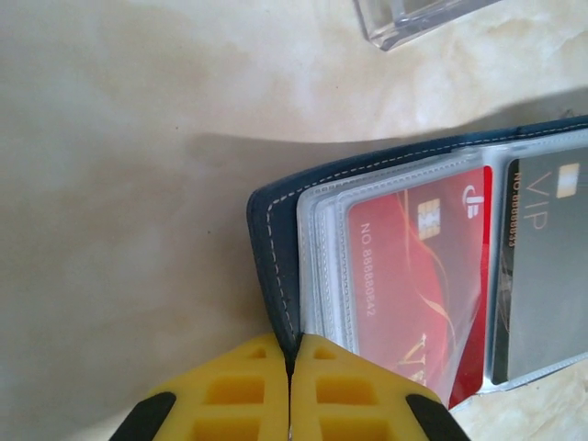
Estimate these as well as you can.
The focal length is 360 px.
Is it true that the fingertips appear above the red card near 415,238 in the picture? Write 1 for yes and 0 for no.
0
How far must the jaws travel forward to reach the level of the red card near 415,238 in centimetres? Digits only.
1.8
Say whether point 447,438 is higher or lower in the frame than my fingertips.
lower
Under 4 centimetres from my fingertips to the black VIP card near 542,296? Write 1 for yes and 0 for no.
0
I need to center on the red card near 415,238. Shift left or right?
right
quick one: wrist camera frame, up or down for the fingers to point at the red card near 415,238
up
